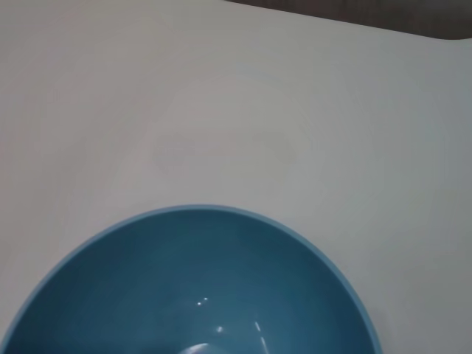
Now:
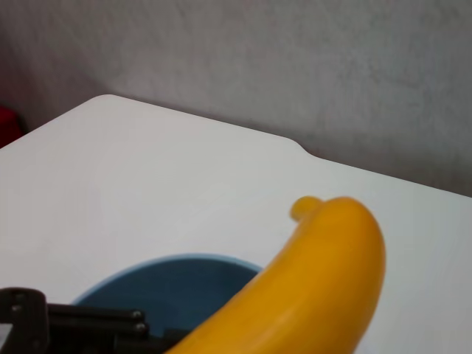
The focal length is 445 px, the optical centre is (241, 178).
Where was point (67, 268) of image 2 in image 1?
out of view
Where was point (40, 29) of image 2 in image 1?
out of view
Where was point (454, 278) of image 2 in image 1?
[270, 94]
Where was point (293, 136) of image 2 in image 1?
out of view
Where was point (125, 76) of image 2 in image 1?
out of view
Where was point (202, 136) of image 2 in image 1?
out of view
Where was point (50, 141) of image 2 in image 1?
out of view
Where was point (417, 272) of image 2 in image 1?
[234, 93]
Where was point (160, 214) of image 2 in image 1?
out of view
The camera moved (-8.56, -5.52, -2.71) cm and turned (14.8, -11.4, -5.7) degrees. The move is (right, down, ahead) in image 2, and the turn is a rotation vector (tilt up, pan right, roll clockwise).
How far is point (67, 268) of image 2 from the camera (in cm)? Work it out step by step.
In image 1: out of view, so can't triangulate
Depth by eye ≈ 47.1 cm
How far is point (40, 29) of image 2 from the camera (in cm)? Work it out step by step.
In image 1: out of view, so can't triangulate
Depth by eye ≈ 87.2 cm
